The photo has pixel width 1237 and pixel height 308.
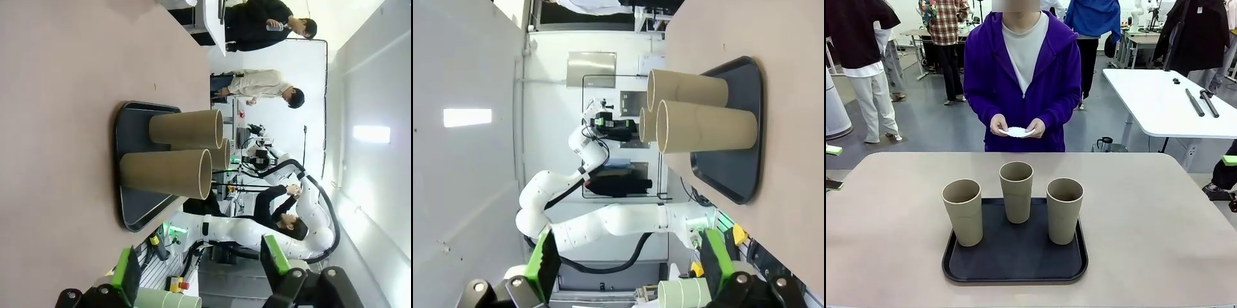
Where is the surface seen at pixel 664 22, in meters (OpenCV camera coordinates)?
(0.587, -1.708, 3.185)

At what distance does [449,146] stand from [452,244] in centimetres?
92.9

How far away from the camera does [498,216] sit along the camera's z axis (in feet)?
10.637

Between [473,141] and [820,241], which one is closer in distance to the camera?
[820,241]

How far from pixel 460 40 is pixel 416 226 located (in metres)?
1.838

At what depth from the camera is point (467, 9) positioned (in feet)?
7.503

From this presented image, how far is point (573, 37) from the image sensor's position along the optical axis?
13.673 feet

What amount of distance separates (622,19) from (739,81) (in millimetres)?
4303

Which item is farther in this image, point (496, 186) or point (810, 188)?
point (496, 186)

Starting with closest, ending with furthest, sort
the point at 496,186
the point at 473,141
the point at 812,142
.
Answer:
the point at 812,142 → the point at 473,141 → the point at 496,186

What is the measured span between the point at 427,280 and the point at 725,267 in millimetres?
2436

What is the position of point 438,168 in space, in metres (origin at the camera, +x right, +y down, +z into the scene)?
(-1.598, 0.114, 2.016)

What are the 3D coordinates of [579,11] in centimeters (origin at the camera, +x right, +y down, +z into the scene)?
(-38.9, -139.1, 236.5)

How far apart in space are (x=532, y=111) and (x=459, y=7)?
2.260 m

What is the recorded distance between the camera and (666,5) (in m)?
2.169

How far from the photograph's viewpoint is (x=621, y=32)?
416.2 centimetres

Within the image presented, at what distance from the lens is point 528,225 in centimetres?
101.8

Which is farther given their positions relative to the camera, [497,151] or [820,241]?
[497,151]

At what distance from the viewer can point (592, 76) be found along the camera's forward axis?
4.186 meters

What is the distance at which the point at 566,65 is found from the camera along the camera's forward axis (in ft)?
13.736

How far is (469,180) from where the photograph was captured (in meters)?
2.565

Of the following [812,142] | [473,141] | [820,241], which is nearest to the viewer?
[820,241]

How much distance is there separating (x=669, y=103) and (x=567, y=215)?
4.165 metres
